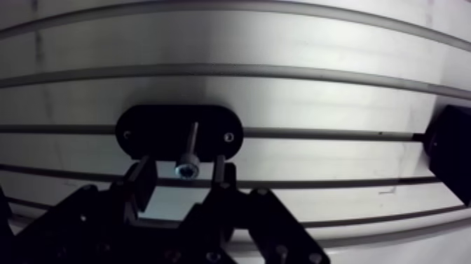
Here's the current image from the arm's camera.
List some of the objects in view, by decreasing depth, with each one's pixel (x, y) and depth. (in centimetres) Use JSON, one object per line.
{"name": "metal socket head bolt", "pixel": [229, 137], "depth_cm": 20.8}
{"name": "black oval plate", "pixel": [160, 133], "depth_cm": 20.5}
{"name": "metal socket head bolt", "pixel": [188, 166], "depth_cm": 16.7}

